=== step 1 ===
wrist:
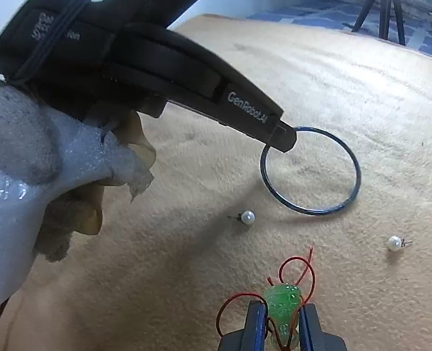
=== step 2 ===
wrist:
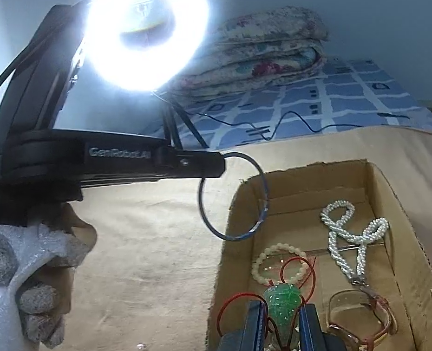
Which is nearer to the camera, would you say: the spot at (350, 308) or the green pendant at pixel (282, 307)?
the green pendant at pixel (282, 307)

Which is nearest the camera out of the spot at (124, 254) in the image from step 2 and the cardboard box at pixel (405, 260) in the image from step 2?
the cardboard box at pixel (405, 260) in the image from step 2

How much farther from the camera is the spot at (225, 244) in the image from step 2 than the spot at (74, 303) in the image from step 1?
10.6 cm

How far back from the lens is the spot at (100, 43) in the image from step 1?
7.5 cm

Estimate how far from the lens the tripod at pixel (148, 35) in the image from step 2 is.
59.0 cm

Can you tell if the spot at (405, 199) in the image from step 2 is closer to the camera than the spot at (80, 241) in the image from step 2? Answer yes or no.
no

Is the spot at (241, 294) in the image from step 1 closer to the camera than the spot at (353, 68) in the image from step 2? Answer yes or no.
yes

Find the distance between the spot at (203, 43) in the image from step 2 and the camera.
108.0 cm

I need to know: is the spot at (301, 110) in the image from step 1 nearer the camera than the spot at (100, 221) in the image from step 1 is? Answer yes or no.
no

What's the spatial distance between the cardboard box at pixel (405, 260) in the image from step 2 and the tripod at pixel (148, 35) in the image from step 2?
64.3 cm

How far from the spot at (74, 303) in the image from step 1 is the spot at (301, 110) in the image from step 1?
25.6 cm

